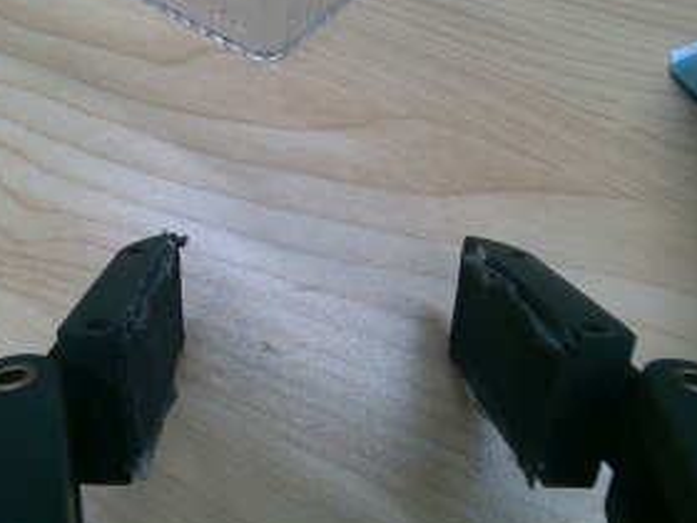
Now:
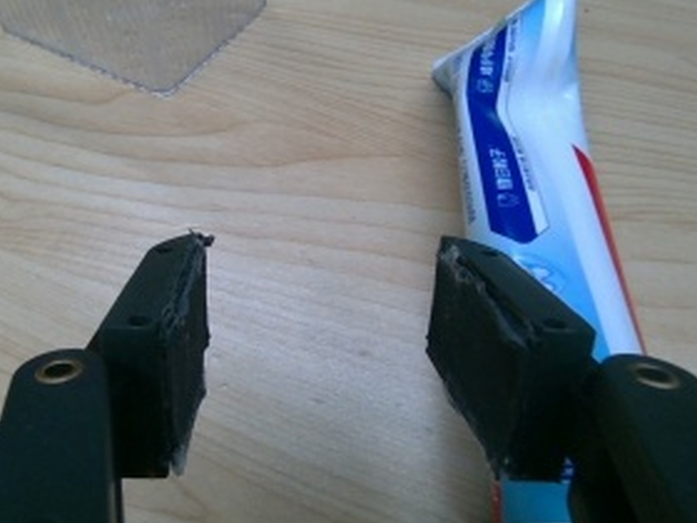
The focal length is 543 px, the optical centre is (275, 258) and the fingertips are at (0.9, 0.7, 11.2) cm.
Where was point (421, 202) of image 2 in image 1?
[681, 286]
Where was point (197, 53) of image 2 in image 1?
[320, 2]
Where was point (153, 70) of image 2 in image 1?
[254, 22]
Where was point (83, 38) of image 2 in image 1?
out of view
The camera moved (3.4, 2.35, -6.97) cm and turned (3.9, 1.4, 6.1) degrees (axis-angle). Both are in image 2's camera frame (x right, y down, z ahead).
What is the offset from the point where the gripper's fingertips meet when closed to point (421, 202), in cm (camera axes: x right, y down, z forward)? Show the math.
Same point in image 1: (681, 286)
Lens distortion: small
Corrected for the turn = (681, 286) rotated by (-3.9, -1.4, -6.1) degrees = (665, 280)
Disparity in x = 665 − 421 = 244 px
Pixels from centre = 665 − 275 = 390 px
Depth = (focal length × move right − pixels from centre × move ahead) / disparity = (543 × 3.4 − 390 × (-6.97)) / 244 = (1846.2 − (-2718.3)) / 244 = 4564.5 / 244 = 18.7 cm
Right of the camera = (x − centre x) × depth / focal length = (421 − 275) × 18.7 / 543 = 5.0 cm
Down from the camera = (y − centre y) × depth / focal length = (202 − 258) × 18.7 / 543 = -1.9 cm
From the fingertips = (right, down, depth) − fingertips = (5.0, -1.9, 18.7) − (0.9, 0.7, 11.2) = (4.1, -2.6, 7.5) cm
Between the fingers? no
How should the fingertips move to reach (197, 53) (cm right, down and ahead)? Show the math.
Same point in image 1: (320, 2)
Lens distortion: small
Corrected for the turn = (320, 2) rotated by (-3.9, -1.4, -6.1) degrees = (281, 44)
Disparity in x = 281 − 197 = 84 px
Pixels from centre = 281 − 275 = 6 px
Depth = (focal length × move right − pixels from centre × move ahead) / disparity = (543 × 3.4 − 6 × (-6.97)) / 84 = (1846.2 − (-41.82)) / 84 = 1888.02 / 84 = 22.5 cm
Right of the camera = (x − centre x) × depth / focal length = (197 − 275) × 22.5 / 543 = -3.2 cm
Down from the camera = (y − centre y) × depth / focal length = (53 − 258) × 22.5 / 543 = -8.5 cm
From the fingertips = (right, down, depth) − fingertips = (-3.2, -8.5, 22.5) − (0.9, 0.7, 11.2) = (-4.1, -9.2, 11.3) cm
Between the fingers? no
